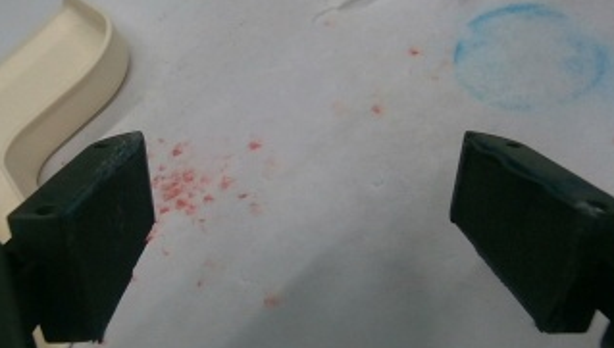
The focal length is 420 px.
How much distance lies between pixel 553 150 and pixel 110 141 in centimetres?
12.3

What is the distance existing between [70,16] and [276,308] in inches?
8.20

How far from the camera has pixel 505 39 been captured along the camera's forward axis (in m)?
0.153

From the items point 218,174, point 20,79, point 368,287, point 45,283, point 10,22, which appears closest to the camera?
point 45,283

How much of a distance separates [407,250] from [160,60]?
144 mm

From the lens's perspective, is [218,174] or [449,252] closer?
[449,252]

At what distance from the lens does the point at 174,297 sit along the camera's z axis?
13.0 centimetres

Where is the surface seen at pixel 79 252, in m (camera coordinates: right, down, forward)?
(-0.039, 0.013, 0.068)

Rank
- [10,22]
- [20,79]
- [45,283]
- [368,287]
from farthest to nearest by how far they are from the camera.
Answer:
[10,22], [20,79], [368,287], [45,283]

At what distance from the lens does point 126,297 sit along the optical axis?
0.134m

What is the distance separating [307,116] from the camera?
15.6 centimetres

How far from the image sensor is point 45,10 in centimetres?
25.0

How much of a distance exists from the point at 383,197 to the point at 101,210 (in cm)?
8.4

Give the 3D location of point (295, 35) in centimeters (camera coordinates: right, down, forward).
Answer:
(-0.5, -5.9, 18.1)

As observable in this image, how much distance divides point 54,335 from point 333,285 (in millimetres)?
73

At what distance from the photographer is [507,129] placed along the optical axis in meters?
0.134

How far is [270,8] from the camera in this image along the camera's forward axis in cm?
19.5

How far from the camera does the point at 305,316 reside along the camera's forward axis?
0.387ft

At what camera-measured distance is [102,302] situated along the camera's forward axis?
7.5 centimetres

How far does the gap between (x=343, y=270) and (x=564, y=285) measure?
0.201 ft

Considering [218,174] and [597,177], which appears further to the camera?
[218,174]

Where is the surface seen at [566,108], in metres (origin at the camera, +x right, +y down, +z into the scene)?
(0.080, -0.020, 0.134)

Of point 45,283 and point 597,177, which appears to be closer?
point 45,283
